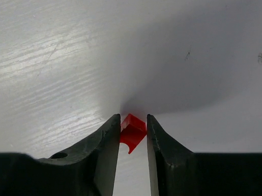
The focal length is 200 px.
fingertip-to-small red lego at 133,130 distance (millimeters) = 10
